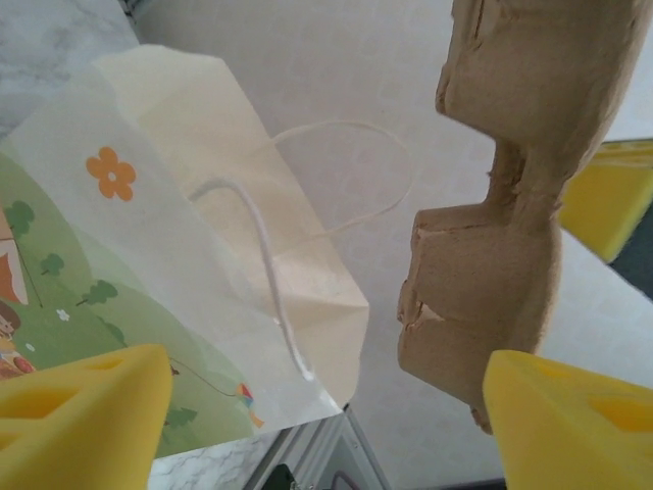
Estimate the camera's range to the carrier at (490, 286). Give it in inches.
Roughly 5.4 inches.
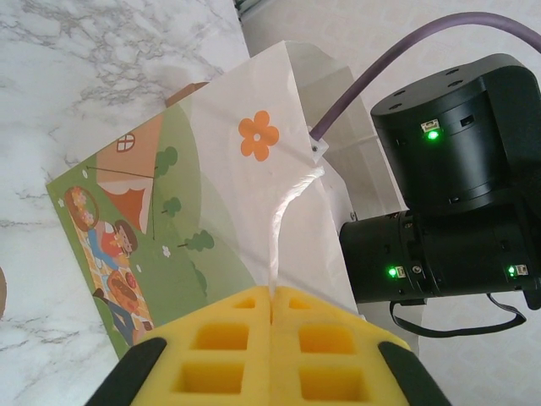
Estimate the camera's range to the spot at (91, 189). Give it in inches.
Roughly 10.3 inches.
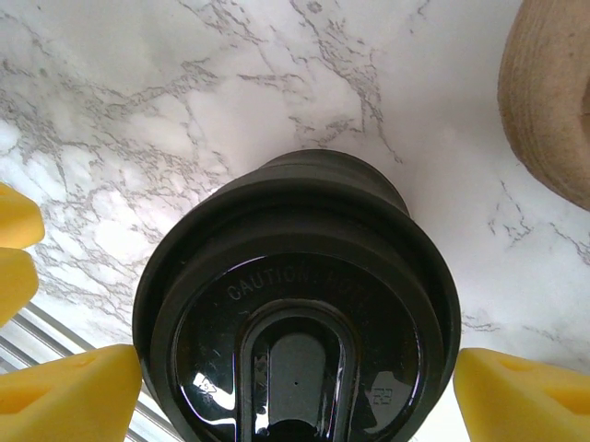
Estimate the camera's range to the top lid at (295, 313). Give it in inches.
Roughly 3.2 inches.
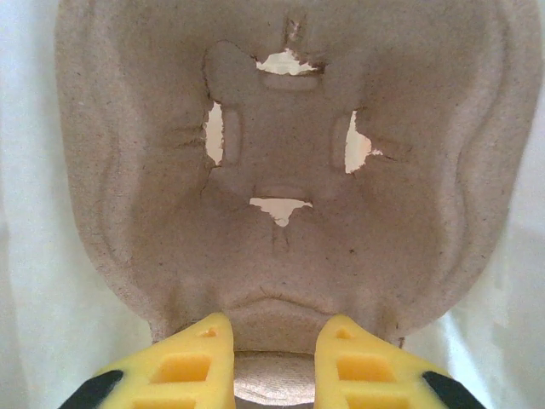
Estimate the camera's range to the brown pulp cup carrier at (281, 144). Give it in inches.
Roughly 4.6 inches.
